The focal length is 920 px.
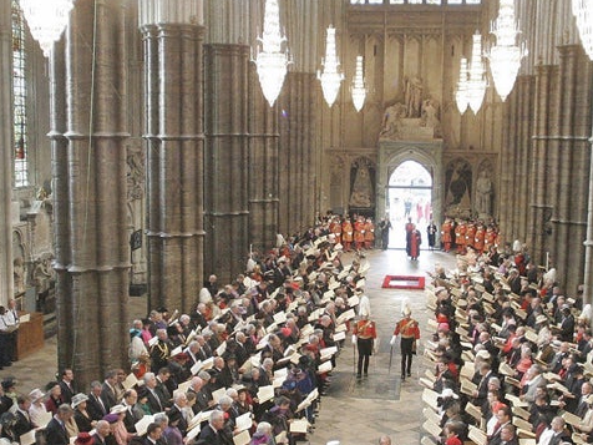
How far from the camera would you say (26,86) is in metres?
27.5

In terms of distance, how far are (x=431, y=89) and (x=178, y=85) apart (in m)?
26.5

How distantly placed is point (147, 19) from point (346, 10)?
86.7 feet

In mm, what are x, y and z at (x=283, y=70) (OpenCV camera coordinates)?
(-347, -4185, 25816)

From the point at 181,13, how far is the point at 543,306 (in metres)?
11.7

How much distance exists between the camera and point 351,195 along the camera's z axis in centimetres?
4908

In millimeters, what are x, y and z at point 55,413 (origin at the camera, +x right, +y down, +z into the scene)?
(-3508, 2784, 13443)

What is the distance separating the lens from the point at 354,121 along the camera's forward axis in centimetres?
4929

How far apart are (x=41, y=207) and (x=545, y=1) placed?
1852 centimetres

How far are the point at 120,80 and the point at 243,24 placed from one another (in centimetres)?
1386

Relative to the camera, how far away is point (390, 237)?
1905 inches

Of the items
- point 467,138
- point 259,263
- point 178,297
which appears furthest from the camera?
point 467,138

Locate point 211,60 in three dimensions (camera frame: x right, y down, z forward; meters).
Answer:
(-2.82, -5.37, 31.19)

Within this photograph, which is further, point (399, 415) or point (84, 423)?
point (399, 415)

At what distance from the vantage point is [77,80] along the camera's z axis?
1838 cm

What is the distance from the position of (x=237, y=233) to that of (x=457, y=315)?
434 inches

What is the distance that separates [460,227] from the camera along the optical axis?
147 feet

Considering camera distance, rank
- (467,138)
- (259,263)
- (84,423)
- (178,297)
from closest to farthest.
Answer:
(84,423), (178,297), (259,263), (467,138)

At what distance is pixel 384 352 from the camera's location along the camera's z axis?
81.8 feet

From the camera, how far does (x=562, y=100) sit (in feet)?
95.2

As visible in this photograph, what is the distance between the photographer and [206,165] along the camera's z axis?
31789 mm

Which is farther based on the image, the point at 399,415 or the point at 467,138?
the point at 467,138

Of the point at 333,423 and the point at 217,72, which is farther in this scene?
the point at 217,72
